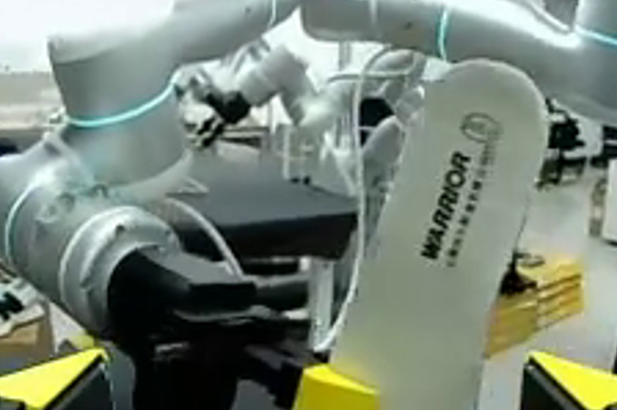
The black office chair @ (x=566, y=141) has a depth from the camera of 696.6 cm.
